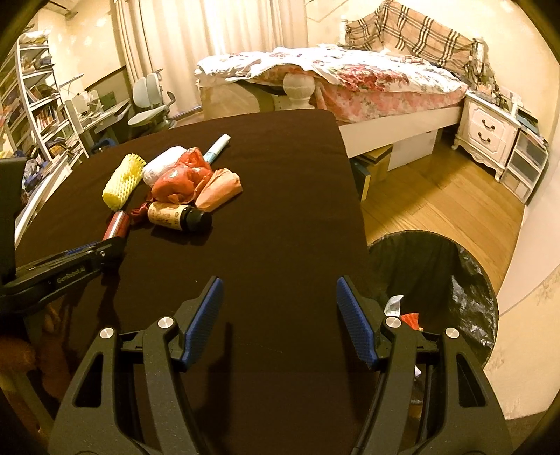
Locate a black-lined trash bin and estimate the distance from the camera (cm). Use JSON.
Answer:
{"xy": [444, 277], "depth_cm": 27.9}

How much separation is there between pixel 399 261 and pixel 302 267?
245 mm

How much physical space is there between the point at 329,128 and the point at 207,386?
333 mm

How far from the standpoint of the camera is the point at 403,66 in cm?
83.6

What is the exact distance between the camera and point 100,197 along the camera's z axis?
26.4cm

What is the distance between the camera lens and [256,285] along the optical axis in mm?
144

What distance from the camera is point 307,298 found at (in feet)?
0.437

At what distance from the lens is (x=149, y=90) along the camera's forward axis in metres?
1.639

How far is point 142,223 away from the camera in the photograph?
0.204m

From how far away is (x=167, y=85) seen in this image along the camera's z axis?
193.0 centimetres

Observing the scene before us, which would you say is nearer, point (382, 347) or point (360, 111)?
point (382, 347)

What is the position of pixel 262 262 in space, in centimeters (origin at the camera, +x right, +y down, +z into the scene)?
(-1.3, 2.6, 15.6)

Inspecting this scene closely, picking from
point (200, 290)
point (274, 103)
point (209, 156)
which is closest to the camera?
point (200, 290)

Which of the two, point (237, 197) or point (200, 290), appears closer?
point (200, 290)

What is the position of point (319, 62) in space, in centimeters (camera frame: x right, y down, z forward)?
(13.4, -56.5, 57.5)

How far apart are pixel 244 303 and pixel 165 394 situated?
3.82 inches

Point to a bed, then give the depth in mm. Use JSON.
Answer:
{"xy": [349, 81], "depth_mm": 571}

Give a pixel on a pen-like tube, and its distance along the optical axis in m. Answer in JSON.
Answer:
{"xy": [217, 149], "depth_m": 0.271}

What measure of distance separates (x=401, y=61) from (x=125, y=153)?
182.2 cm

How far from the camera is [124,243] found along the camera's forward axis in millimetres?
173
